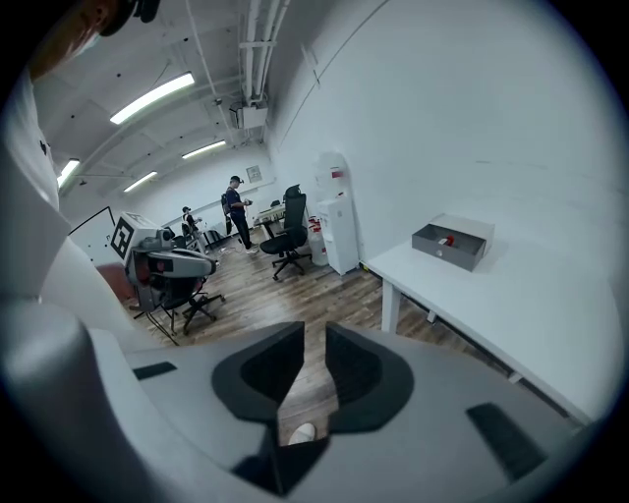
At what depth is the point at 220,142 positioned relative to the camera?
2.627 m

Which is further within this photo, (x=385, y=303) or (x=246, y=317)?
(x=246, y=317)

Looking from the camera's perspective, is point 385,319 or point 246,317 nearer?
point 385,319

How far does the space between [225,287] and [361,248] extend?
190.7 cm

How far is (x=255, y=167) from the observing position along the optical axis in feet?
12.565

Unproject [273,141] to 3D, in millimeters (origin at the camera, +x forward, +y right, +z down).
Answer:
(2930, -980, -2546)

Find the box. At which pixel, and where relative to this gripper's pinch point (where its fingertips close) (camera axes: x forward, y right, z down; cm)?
[451, 243], offset (31.0, 48.9, -8.1)

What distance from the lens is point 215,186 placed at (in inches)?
140.06

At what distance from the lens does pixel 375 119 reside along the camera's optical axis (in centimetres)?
74.6

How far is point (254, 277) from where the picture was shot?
199.6 centimetres

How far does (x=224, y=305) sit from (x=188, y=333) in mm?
536

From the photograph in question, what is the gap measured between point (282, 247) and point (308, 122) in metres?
1.563

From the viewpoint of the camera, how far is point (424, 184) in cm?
68.3

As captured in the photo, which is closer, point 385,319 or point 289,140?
point 385,319

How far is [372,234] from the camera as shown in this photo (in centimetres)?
128.8

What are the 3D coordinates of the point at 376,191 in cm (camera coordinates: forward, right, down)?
(104.6, 47.0, -46.1)

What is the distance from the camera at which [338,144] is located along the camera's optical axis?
1.203 metres

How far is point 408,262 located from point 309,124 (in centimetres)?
191.7
